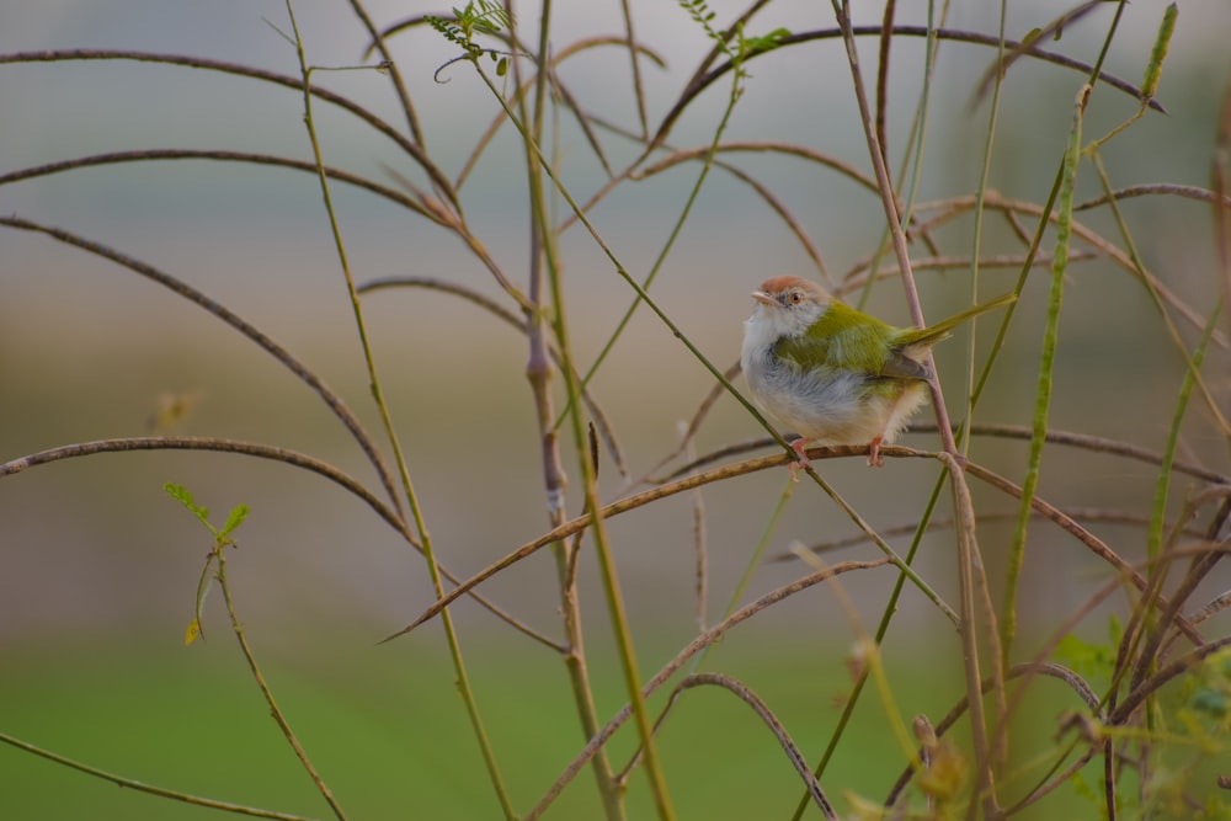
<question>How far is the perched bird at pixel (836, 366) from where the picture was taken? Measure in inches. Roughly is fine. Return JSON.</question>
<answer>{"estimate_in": 25}</answer>
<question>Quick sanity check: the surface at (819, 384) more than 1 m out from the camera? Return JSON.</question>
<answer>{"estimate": false}</answer>
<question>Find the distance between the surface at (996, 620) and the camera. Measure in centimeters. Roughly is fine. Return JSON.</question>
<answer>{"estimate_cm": 37}</answer>
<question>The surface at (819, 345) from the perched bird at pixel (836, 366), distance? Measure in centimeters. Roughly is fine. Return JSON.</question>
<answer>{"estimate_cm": 2}</answer>
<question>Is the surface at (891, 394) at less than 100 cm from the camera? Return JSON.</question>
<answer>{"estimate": true}</answer>
